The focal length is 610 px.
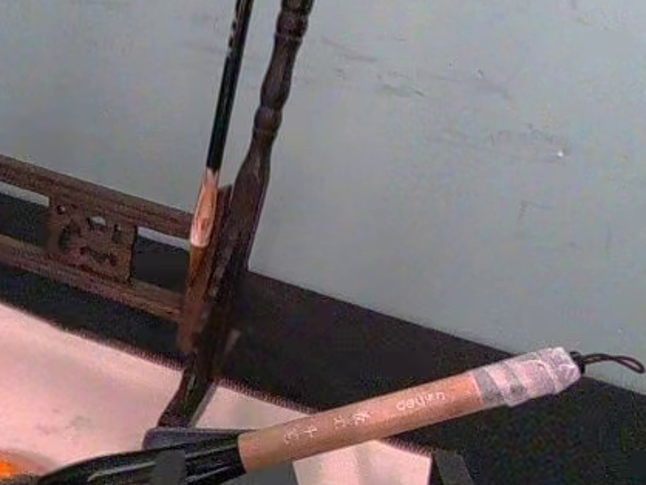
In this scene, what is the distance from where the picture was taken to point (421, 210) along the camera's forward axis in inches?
17.95

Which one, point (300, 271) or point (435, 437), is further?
point (300, 271)

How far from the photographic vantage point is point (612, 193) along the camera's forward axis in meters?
0.428

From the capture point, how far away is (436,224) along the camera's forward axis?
1.501 ft

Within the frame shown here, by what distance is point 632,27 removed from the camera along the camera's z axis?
1.284ft

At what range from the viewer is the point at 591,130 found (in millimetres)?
416

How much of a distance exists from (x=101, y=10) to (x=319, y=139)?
18.6cm

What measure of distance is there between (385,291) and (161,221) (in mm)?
233

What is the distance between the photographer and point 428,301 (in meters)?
0.481

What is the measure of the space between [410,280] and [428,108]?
0.130 meters

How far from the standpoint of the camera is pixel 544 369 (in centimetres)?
19.7

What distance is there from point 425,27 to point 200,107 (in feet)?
0.559

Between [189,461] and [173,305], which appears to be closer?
[189,461]

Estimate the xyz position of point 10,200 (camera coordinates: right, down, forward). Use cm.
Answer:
(-25.8, -3.5, 48.6)

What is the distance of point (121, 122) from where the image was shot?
18.61 inches

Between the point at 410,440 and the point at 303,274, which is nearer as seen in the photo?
the point at 410,440

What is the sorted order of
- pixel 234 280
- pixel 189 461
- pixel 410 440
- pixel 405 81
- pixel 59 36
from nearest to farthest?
1. pixel 189 461
2. pixel 234 280
3. pixel 410 440
4. pixel 405 81
5. pixel 59 36

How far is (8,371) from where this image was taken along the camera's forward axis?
1.021ft

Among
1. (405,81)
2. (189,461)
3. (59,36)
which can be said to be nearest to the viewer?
(189,461)

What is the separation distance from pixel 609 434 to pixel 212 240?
0.301 metres

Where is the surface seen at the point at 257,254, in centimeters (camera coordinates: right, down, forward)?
(-5.3, 1.0, 49.1)

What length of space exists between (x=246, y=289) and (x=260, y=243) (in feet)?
0.147

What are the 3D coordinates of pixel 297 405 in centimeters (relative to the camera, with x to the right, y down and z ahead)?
(-1.5, 9.5, 35.1)
